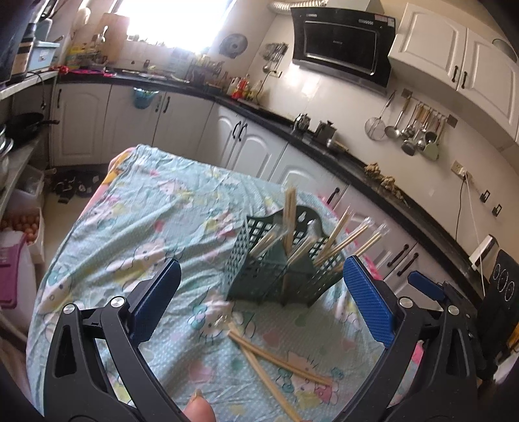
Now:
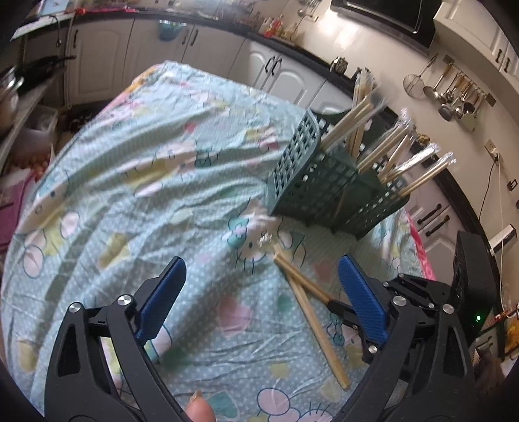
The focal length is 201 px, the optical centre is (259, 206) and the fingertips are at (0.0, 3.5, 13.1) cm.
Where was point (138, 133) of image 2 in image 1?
[118, 235]
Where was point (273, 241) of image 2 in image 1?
[228, 320]
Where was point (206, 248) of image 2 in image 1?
[178, 329]
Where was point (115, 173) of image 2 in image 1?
[105, 272]
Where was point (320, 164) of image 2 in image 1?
[254, 266]
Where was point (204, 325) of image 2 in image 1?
[180, 379]
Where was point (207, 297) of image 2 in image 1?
[180, 362]
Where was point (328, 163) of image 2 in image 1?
[260, 265]
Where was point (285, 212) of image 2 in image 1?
[238, 296]
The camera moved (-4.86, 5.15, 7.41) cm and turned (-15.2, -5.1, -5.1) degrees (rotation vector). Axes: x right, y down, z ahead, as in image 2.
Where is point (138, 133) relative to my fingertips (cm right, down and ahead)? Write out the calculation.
Same point in image 1: (118, 235)
Lens distortion: too large to triangulate
Depth ≈ 22.3 cm
Right of the camera ≈ -16.5 cm
Down from the camera ≈ -9.9 cm
From the fingertips = (right, down, depth) - fingertips = (-16.5, -9.9, 22.3) - (0.0, 3.5, 13.1) = (-16.5, -13.4, 9.2) cm
If I closed now, would that point be between the fingertips? no
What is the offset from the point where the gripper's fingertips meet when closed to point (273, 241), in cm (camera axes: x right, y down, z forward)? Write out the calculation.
Same point in image 1: (228, 320)
Lens distortion: too large to triangulate
Depth ≈ 22.4 cm
Right of the camera = (x - centre x) * depth / focal length = (273 - 259) * 22.4 / 201 = 1.6 cm
Down from the camera = (y - centre y) * depth / focal length = (241 - 206) * 22.4 / 201 = 3.9 cm
From the fingertips = (right, down, depth) - fingertips = (1.6, 3.9, 22.4) - (0.0, 3.5, 13.1) = (1.6, 0.4, 9.3) cm
If I closed now, would that point be between the fingertips? no
